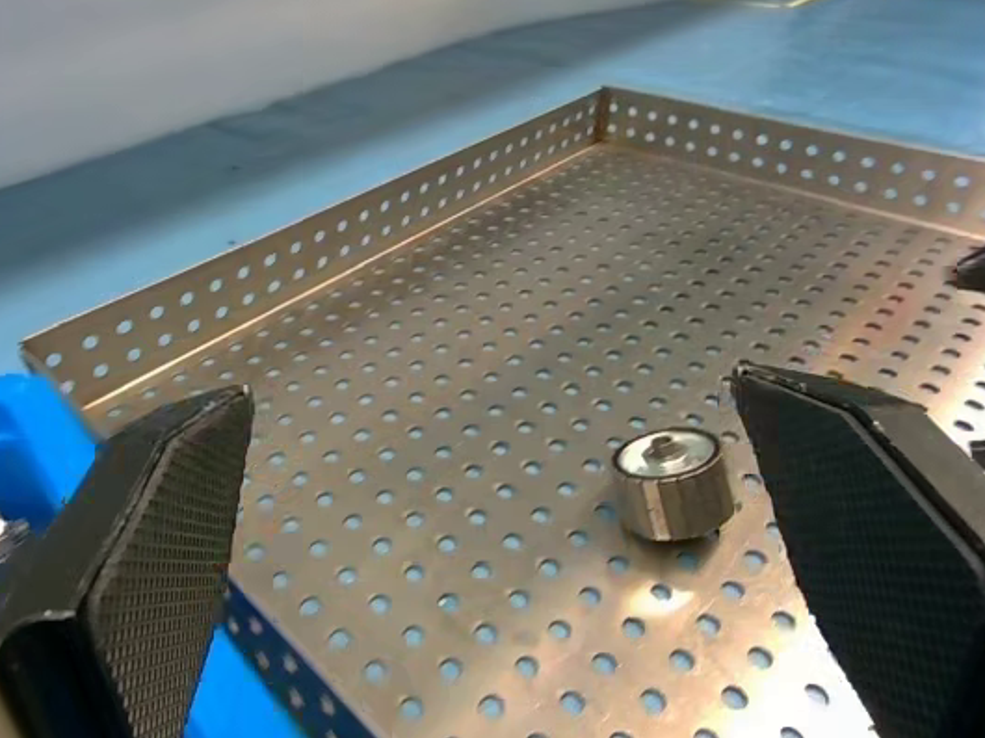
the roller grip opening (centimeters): 3.5
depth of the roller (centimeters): 22.4
